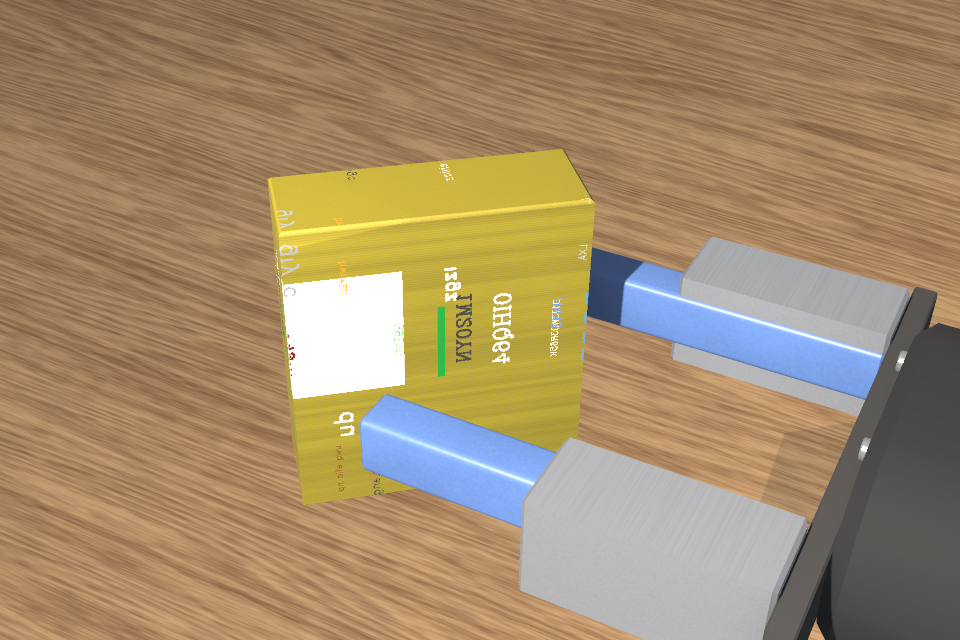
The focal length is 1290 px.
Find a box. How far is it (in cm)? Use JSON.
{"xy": [430, 302], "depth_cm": 31.2}
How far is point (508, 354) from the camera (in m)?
0.33
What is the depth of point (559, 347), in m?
0.33
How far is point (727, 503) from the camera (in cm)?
26.5
